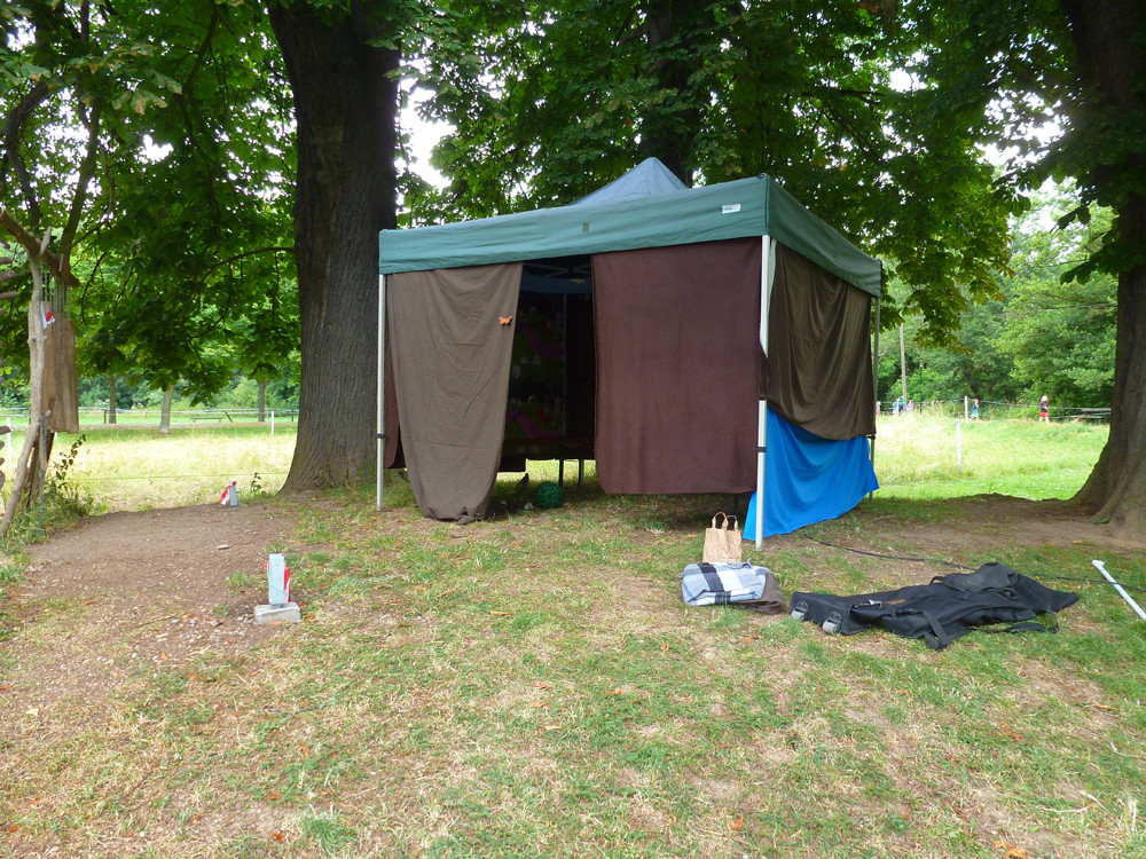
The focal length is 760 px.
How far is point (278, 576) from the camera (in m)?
4.094
